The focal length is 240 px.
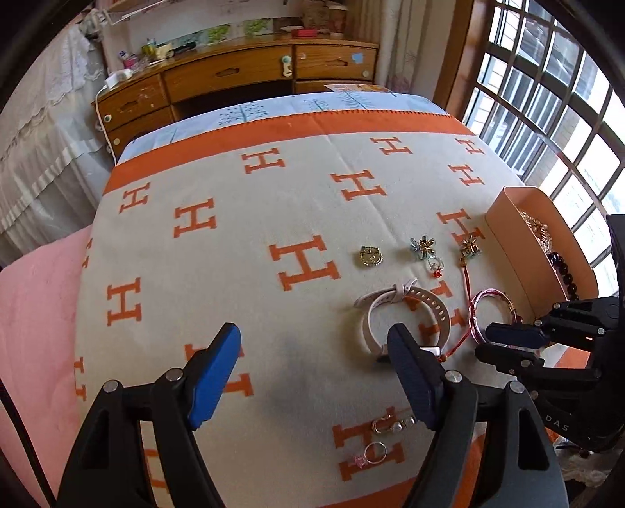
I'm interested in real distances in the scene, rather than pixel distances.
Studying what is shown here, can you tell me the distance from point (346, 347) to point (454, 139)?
388 millimetres

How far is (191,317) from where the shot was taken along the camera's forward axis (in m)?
0.17

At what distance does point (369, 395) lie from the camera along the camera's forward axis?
0.14 m

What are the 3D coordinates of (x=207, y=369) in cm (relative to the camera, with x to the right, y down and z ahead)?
(-3.9, 4.0, 7.9)

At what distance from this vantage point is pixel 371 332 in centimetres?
16.7

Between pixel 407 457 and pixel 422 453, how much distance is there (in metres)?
0.01

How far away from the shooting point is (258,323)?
0.17 metres

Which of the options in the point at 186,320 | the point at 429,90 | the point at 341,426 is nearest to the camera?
the point at 341,426

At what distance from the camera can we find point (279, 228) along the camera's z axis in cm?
21.3

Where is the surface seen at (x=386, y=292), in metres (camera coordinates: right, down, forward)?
(0.057, 0.020, 0.176)

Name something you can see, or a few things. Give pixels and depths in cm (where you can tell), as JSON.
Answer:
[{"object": "wooden dresser", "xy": [234, 74], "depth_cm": 65.1}, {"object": "blanket", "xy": [242, 219], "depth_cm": 21.8}, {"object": "pale watch", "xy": [402, 312], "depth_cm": 17.4}, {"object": "window", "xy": [547, 109]}]

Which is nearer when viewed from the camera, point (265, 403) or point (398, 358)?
point (398, 358)

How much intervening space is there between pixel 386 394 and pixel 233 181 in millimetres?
251

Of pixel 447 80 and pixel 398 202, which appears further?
pixel 447 80

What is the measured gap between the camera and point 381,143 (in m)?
0.29

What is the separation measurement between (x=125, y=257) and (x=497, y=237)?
16.07 inches

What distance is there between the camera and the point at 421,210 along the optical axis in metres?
0.23

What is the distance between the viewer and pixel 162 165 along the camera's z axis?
0.886 ft
